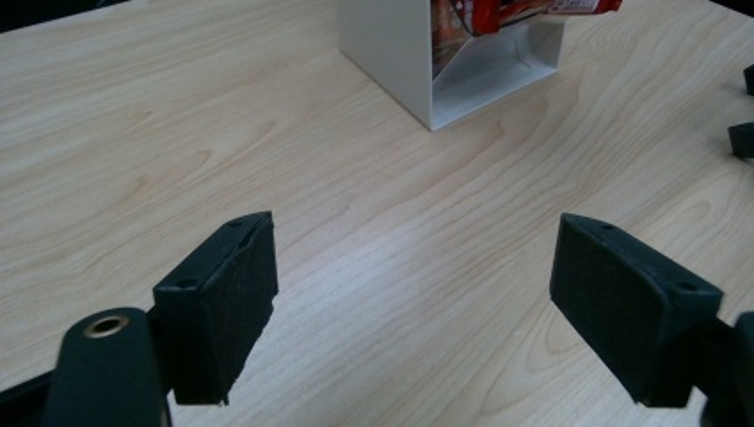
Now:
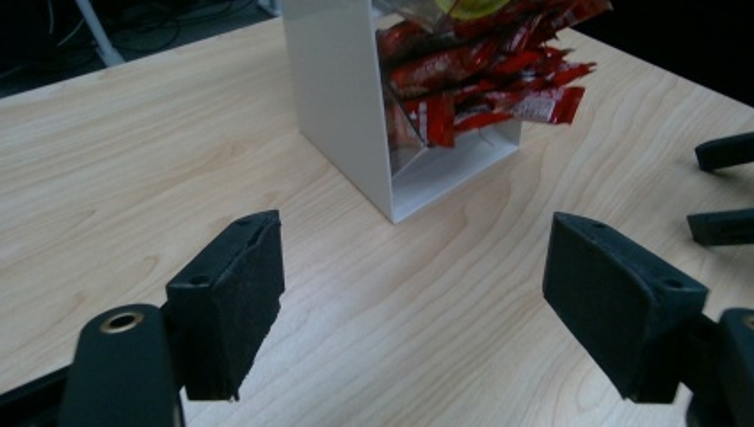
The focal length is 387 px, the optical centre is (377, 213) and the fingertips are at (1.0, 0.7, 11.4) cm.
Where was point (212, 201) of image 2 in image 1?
[258, 108]
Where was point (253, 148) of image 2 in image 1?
[295, 65]
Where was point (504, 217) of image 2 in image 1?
[540, 130]
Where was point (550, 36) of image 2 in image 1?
out of view
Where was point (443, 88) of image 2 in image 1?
out of view
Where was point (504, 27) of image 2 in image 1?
out of view
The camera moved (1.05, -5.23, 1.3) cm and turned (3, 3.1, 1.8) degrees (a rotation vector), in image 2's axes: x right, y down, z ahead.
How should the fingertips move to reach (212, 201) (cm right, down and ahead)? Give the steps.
Match in image 1: (258, 108)
Lens distortion: small
Without the rotation = (258, 108) rotated by (-3, -3.1, -1.8) degrees = (233, 132)
Parallax in y = 132 - 201 = -69 px
Pixels from centre = 132 - 213 = -81 px
Depth = (focal length * move down - pixels from centre * move ahead) / parallax = (387 * (-5.23) - (-81) * 1.3) / (-69) = (-2024.01 - (-105.3)) / (-69) = -1918.71 / (-69) = 27.8 cm
Right of the camera = (x - centre x) * depth / focal length = (212 - 377) * 27.8 / 387 = -11.9 cm
Down from the camera = (y - centre y) * depth / focal length = (201 - 213) * 27.8 / 387 = -0.9 cm
From the fingertips = (right, down, depth) - fingertips = (-11.9, -0.9, 27.8) - (1.0, 0.7, 11.4) = (-12.9, -1.6, 16.4) cm
Between the fingers? no
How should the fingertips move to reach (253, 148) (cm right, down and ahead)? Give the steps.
Match in image 1: (295, 65)
Lens distortion: small
Without the rotation = (295, 65) rotated by (-3, -3.1, -1.8) degrees = (270, 89)
Parallax in y = 89 - 148 = -59 px
Pixels from centre = 89 - 213 = -124 px
Depth = (focal length * move down - pixels from centre * move ahead) / parallax = (387 * (-5.23) - (-124) * 1.3) / (-59) = (-2024.01 - (-161.2)) / (-59) = -1862.81 / (-59) = 31.6 cm
Right of the camera = (x - centre x) * depth / focal length = (253 - 377) * 31.6 / 387 = -10.1 cm
Down from the camera = (y - centre y) * depth / focal length = (148 - 213) * 31.6 / 387 = -5.3 cm
From the fingertips = (right, down, depth) - fingertips = (-10.1, -5.3, 31.6) - (1.0, 0.7, 11.4) = (-11.1, -6.0, 20.2) cm
Between the fingers? no
